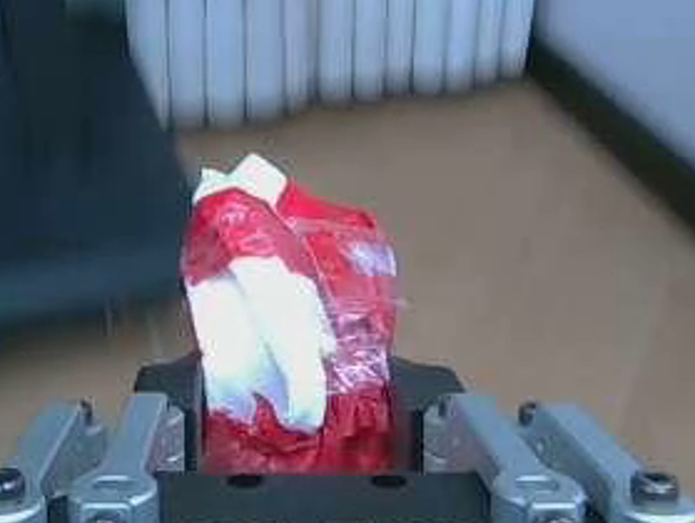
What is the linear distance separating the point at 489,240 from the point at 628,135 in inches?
6.80

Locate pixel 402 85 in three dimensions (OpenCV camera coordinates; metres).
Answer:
(0.052, -0.173, 0.956)

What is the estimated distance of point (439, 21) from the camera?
0.89 m

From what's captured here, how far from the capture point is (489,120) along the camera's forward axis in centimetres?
92.9

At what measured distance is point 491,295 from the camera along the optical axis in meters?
0.73

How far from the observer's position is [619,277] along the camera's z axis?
756 millimetres

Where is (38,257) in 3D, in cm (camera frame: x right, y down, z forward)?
(-19.2, -0.2, 59.2)

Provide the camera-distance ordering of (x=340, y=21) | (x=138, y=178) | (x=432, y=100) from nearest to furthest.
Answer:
(x=138, y=178)
(x=340, y=21)
(x=432, y=100)

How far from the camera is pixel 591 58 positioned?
892 millimetres

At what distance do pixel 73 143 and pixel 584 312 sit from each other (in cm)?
38.1

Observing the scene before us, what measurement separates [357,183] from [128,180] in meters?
0.23

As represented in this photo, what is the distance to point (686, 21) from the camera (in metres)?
0.77

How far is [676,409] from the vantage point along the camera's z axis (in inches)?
25.76

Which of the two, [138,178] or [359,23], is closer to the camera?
[138,178]

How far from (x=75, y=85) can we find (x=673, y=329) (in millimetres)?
449

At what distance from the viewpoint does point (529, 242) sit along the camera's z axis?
2.570ft

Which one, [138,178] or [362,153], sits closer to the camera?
[138,178]

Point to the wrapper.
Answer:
(282, 320)
